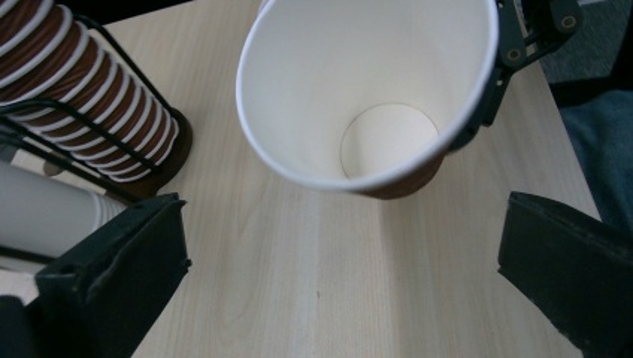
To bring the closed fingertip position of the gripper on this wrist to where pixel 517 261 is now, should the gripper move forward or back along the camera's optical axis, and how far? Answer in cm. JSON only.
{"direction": "back", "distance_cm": 3.7}

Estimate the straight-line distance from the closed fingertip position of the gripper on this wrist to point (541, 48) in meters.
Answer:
0.110

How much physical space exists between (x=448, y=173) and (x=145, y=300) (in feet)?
0.751

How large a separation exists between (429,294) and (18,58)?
0.305 m

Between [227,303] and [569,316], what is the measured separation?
230mm

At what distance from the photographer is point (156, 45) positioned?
0.439 metres

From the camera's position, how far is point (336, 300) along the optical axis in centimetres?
22.9

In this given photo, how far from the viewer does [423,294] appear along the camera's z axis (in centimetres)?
21.6

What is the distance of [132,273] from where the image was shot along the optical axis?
2.57 inches

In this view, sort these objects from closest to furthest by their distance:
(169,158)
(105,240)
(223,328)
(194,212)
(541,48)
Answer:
1. (105,240)
2. (541,48)
3. (223,328)
4. (194,212)
5. (169,158)

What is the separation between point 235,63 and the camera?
0.377 meters

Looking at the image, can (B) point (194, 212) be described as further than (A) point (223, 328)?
Yes

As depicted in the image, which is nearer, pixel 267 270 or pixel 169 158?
pixel 267 270

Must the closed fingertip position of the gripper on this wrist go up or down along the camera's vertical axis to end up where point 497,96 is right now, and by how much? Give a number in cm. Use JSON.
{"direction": "up", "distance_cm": 4.6}

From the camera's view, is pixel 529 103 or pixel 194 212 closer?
pixel 529 103

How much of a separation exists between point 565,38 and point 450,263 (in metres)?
0.146

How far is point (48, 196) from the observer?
21.7 cm

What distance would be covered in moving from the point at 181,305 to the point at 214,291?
2.9 centimetres

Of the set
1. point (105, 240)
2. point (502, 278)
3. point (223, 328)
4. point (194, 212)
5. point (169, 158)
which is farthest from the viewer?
point (169, 158)

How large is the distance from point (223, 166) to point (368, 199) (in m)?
0.144

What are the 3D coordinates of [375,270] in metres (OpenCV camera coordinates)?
(0.042, 0.065, 0.231)

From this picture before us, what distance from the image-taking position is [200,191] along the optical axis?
0.305 metres

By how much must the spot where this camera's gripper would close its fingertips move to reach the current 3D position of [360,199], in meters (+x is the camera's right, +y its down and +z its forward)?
(0.026, 0.008, 0.145)

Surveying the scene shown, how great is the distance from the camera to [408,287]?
0.723ft

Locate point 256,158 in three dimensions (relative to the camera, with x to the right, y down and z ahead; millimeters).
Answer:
(-57, -19, 306)

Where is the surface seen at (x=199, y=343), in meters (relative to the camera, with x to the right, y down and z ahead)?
(-0.087, 0.123, 0.240)

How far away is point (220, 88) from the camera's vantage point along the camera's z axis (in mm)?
364
